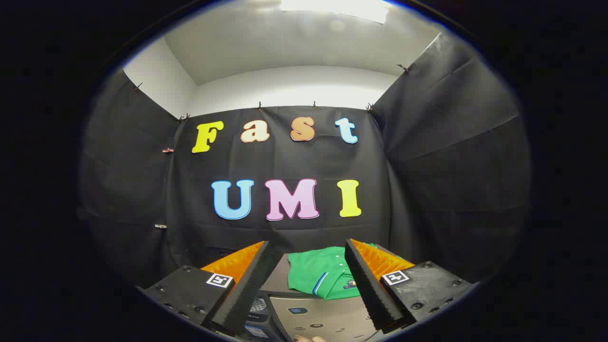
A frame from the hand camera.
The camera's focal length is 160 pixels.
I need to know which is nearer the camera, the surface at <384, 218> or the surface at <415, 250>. the surface at <415, 250>
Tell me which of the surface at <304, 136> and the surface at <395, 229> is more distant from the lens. the surface at <304, 136>
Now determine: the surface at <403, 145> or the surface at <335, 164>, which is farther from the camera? the surface at <335, 164>
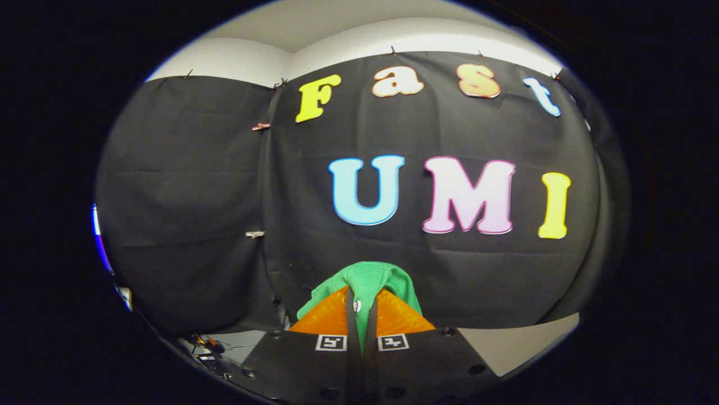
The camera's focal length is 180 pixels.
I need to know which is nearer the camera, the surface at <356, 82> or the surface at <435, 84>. the surface at <435, 84>
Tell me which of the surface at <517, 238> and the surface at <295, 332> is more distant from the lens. the surface at <517, 238>
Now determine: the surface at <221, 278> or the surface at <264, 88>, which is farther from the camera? the surface at <264, 88>
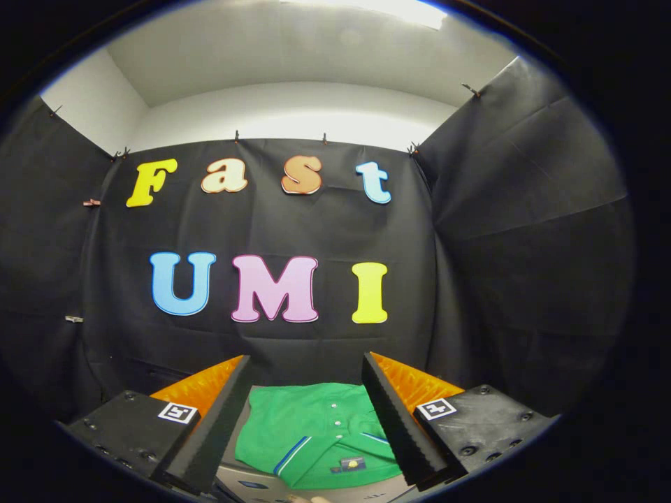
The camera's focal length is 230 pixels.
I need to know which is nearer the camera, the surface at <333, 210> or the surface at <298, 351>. the surface at <298, 351>
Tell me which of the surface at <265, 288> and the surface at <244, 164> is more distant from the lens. the surface at <244, 164>
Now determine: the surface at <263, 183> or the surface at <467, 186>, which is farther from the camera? the surface at <263, 183>
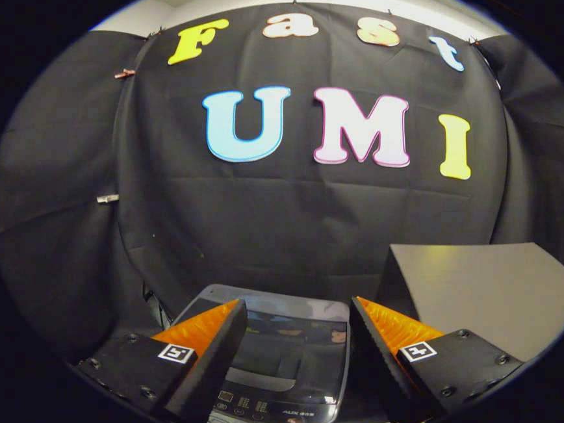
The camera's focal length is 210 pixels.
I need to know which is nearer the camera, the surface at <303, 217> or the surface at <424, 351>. the surface at <424, 351>
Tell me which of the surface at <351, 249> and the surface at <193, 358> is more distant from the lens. the surface at <351, 249>
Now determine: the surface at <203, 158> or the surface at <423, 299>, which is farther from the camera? the surface at <203, 158>
